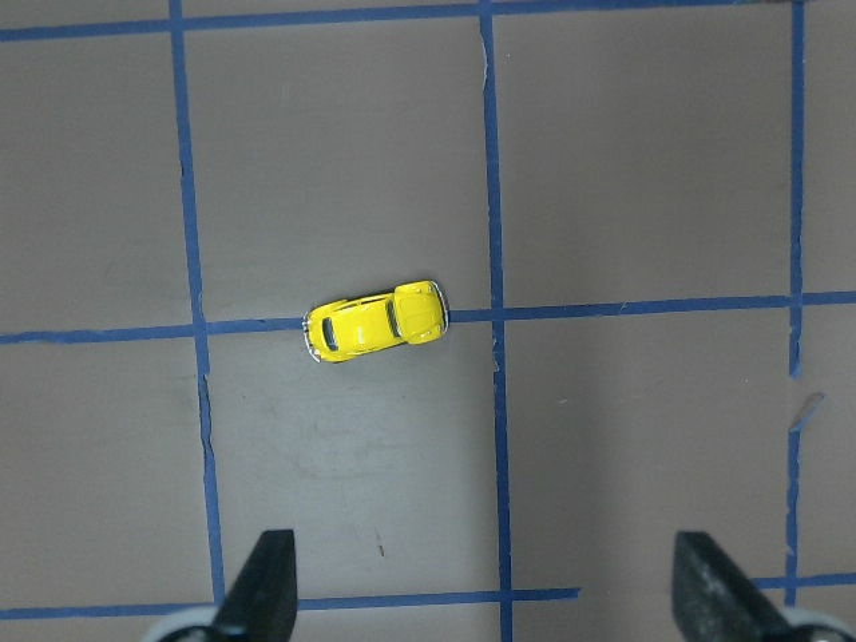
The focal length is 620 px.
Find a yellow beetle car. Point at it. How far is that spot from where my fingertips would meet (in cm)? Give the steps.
Where the fingertips would meet: at (479, 545), depth ~ 16.0 cm
Yellow beetle car: at (343, 331), depth ~ 48.1 cm
Forward = object depth - fingertip depth = 48.1 - 16.0 = 32.1 cm
Right of the fingertips ~ -8.3 cm
Down from the fingertips ~ -5.0 cm
Distance = sqrt(forward**2 + right**2 + down**2) = sqrt(32.1**2 + (-8.3)**2 + (-5.0)**2) = 33.5 cm
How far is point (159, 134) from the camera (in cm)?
47.6
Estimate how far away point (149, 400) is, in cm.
50.5
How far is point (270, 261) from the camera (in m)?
0.490
